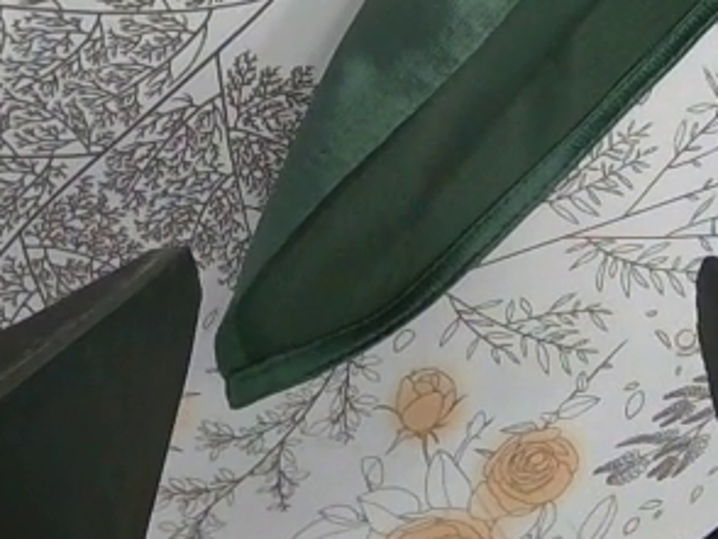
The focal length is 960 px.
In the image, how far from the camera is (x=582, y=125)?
0.743 feet

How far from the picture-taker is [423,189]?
0.22 meters

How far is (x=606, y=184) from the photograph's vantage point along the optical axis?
0.24m

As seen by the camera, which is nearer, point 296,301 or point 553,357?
point 296,301

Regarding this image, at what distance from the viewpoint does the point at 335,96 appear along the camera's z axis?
0.637ft

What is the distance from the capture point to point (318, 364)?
234mm

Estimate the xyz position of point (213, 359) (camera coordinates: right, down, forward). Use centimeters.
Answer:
(-3.5, 2.2, 24.6)

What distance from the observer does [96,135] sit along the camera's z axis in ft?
0.71

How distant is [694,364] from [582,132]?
80 mm

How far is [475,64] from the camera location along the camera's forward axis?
0.20 metres

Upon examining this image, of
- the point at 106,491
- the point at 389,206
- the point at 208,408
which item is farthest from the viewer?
the point at 208,408

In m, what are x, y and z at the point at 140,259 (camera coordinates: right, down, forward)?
(-0.031, -0.002, 0.142)

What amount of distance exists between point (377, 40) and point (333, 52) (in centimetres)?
2.6

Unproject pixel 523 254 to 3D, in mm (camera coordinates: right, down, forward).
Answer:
(42, -4, 243)

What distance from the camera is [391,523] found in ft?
0.90

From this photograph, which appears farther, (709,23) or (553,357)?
(553,357)

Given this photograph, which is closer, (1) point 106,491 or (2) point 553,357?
(1) point 106,491

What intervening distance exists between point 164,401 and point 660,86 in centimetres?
14.6

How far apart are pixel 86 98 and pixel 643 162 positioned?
13.4 centimetres

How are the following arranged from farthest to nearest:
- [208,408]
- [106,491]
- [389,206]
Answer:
1. [208,408]
2. [389,206]
3. [106,491]

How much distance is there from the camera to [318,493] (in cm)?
26.7

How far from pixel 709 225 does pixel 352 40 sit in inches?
4.44

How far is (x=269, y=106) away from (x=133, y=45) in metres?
0.03
